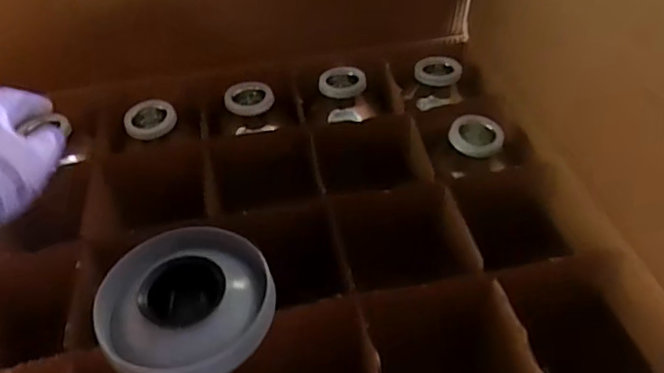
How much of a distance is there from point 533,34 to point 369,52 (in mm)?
210

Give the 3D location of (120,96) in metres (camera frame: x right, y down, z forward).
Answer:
(-0.261, -0.111, 0.675)

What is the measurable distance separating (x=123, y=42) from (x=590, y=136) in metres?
0.54

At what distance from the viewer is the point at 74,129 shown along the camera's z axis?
655 mm

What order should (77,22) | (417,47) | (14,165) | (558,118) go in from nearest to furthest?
(14,165), (558,118), (77,22), (417,47)

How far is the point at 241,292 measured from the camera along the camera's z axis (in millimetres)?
439

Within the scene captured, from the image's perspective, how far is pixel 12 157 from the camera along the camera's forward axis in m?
0.35

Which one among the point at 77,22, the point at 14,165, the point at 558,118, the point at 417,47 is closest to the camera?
the point at 14,165

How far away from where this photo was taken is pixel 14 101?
1.294 feet

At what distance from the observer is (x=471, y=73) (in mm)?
741

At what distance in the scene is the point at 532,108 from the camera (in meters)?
0.61

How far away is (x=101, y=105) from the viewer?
26.12 inches

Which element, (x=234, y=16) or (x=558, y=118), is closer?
(x=558, y=118)

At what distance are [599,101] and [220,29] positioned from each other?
0.48 m

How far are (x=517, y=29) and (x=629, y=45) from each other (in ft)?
0.59

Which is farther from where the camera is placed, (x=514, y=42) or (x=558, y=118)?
(x=514, y=42)

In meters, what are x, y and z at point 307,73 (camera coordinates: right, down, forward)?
(-0.033, -0.152, 0.734)

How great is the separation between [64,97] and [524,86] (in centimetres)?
55.5

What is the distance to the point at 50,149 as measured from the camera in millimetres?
389

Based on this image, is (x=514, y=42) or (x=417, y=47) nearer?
(x=514, y=42)

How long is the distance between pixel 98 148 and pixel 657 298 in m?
0.59

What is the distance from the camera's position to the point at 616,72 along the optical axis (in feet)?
1.61

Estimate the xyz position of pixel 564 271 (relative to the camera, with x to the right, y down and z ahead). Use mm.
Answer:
(242, 88, 561)
